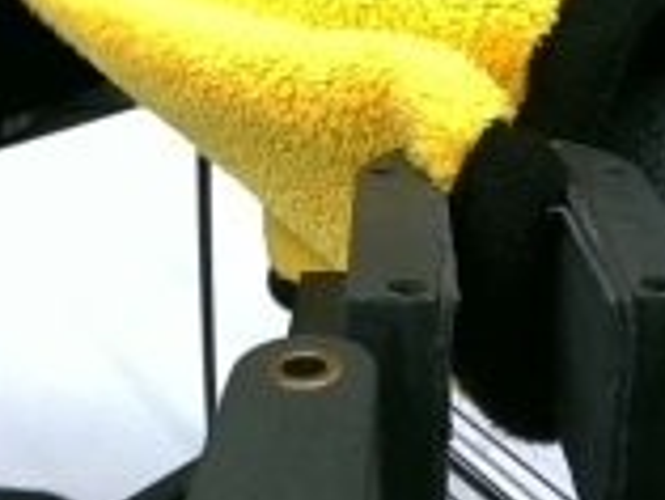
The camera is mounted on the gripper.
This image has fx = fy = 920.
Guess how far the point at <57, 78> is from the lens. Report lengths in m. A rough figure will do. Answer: 1.77
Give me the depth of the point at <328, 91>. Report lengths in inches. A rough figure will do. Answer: 5
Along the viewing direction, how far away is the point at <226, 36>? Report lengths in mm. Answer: 138
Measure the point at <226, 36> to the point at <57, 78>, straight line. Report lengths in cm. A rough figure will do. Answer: 173
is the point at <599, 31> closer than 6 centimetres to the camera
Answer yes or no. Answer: No.
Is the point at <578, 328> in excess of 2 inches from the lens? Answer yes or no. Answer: Yes.
